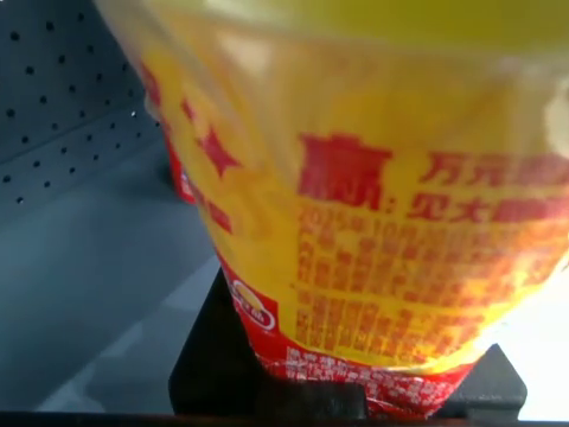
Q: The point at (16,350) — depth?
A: 12.2 inches.
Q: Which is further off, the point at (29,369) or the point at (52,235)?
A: The point at (52,235).
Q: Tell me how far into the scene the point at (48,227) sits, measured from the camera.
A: 13.8 inches.
